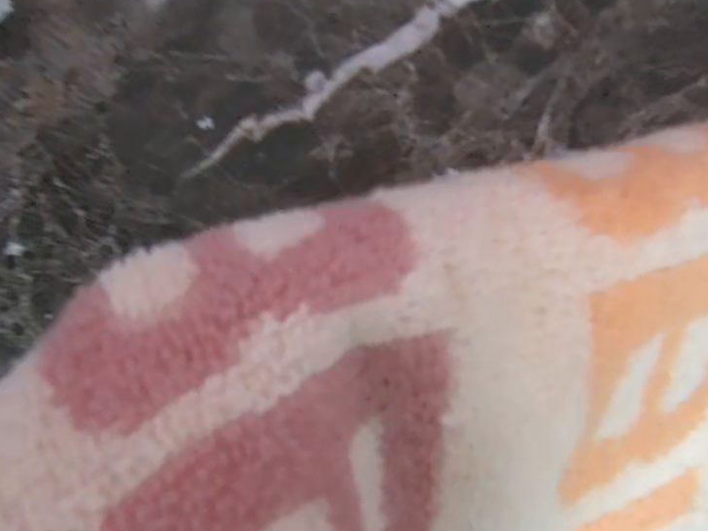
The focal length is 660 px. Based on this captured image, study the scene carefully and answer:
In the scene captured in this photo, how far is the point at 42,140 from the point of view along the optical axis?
15.8 cm

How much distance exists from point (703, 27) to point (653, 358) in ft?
0.263

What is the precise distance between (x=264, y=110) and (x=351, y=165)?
2.3cm

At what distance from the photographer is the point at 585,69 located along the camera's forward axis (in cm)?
14.9

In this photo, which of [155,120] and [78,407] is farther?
[155,120]

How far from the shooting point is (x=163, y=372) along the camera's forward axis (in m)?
0.061

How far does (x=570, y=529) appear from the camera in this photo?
10.1 cm

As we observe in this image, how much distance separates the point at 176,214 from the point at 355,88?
50 millimetres

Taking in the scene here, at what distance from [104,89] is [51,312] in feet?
0.173

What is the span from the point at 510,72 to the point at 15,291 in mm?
128

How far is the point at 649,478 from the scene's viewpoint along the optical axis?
11.0 centimetres

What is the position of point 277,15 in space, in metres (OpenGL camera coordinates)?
(-0.018, 0.050, -0.151)

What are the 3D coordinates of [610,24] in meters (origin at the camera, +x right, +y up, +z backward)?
(0.052, 0.045, -0.148)

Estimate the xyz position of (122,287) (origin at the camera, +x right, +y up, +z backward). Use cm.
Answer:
(-2.4, -0.2, -6.7)

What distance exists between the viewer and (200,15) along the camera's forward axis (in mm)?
152

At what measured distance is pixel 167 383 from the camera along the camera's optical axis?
61 millimetres

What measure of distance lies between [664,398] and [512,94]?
72mm

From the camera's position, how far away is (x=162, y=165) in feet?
0.514

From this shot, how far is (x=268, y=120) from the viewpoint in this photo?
0.154 metres

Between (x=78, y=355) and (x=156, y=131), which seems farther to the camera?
(x=156, y=131)
